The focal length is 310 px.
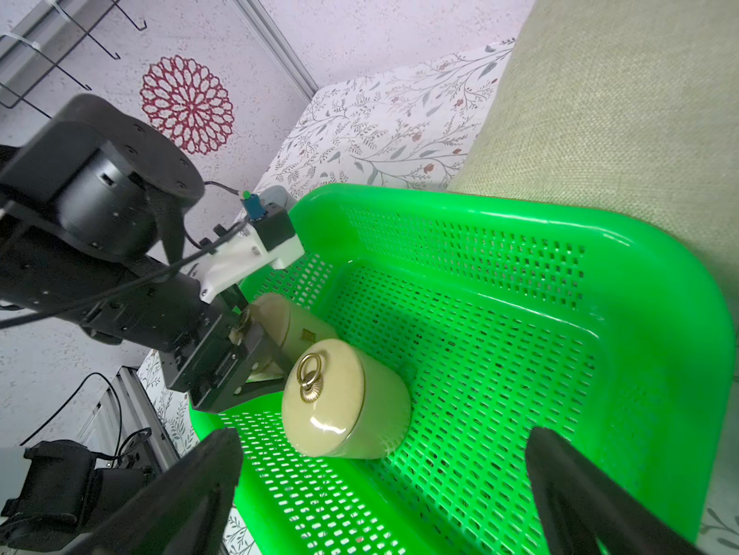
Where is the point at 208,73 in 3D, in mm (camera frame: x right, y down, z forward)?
(-346, -409, 674)

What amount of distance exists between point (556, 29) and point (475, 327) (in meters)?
0.236

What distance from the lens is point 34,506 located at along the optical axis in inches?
12.94

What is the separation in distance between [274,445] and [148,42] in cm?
71.6

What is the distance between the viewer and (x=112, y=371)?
0.669 metres

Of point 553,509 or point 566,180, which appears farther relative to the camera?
point 566,180

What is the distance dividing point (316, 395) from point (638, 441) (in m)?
0.193

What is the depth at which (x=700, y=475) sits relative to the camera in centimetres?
11.8

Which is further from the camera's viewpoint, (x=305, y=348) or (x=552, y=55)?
(x=305, y=348)

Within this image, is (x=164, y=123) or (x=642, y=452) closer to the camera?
(x=642, y=452)

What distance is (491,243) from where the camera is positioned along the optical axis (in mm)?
245

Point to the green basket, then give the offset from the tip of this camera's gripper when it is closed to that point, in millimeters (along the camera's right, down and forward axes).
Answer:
(663,336), offset (149, -20, 60)

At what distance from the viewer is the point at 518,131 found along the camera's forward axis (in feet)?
0.730

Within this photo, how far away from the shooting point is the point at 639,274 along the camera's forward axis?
170 millimetres

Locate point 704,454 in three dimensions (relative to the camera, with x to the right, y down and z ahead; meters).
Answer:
(0.135, 0.066, 0.119)

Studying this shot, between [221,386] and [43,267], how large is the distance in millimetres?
123

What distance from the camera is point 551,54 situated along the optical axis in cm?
21.9

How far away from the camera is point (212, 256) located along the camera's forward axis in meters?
0.255
